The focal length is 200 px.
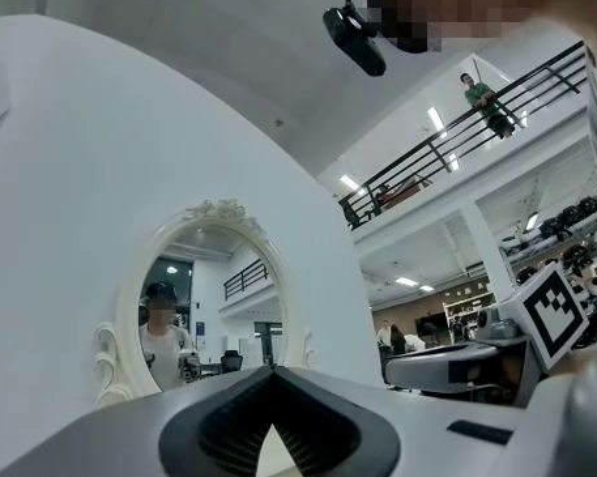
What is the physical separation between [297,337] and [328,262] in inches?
18.55

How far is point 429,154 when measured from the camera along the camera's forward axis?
2993mm

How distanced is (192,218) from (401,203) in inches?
121.21

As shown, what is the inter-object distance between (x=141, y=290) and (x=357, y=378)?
35.36 inches

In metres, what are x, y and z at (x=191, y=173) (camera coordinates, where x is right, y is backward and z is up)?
(-0.375, -0.638, 0.247)

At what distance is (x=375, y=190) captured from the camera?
3.575 meters

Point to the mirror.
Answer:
(201, 312)

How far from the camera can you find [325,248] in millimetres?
1034

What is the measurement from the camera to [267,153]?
1.115m

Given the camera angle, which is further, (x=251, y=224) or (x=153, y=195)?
(x=251, y=224)

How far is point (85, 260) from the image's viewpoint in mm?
297

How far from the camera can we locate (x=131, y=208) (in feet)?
1.422

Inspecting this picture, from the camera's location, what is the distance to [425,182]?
123.08 inches

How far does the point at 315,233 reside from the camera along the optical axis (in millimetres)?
1030

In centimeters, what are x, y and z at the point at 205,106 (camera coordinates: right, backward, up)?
(-48.7, -94.7, 76.2)

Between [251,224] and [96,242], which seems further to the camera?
[251,224]

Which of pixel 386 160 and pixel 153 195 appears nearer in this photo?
pixel 153 195

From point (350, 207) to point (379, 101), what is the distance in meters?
2.297
